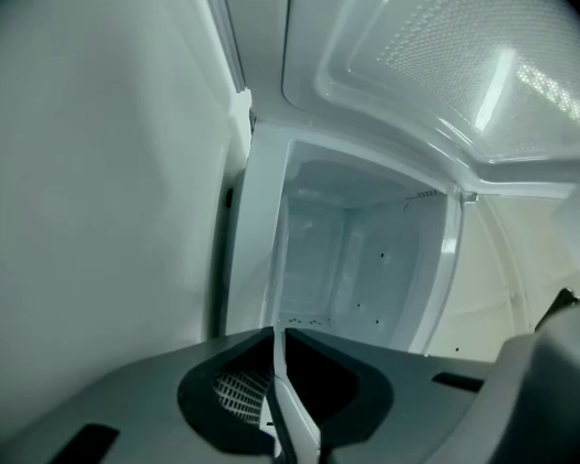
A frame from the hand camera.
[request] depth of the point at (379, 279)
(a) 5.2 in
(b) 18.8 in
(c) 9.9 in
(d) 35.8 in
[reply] c
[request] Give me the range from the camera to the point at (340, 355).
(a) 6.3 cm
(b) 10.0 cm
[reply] a
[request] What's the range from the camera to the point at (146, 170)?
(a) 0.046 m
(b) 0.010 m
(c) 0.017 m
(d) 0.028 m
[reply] a
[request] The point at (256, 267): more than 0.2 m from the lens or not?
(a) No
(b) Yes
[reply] a
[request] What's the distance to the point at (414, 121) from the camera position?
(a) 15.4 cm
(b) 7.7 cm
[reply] b
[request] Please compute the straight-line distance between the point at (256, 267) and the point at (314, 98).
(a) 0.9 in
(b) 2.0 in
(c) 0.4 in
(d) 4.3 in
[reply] d
